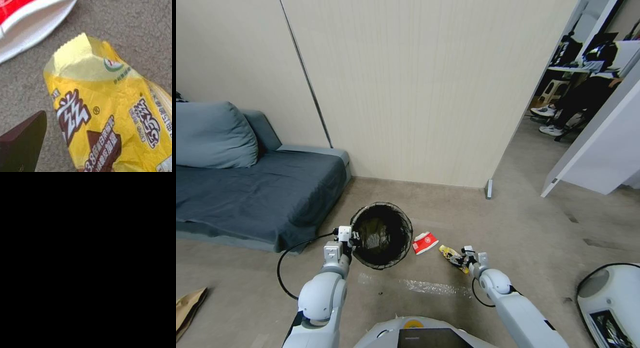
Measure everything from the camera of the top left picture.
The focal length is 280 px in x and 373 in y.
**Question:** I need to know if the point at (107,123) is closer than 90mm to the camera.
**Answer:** nope

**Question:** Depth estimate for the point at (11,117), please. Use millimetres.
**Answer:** 213mm

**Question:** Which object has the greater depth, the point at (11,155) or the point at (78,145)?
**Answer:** the point at (78,145)

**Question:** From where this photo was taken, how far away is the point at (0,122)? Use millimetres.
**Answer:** 214mm

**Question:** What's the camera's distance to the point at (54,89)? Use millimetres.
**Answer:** 184mm

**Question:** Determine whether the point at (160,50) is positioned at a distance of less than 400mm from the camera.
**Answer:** yep

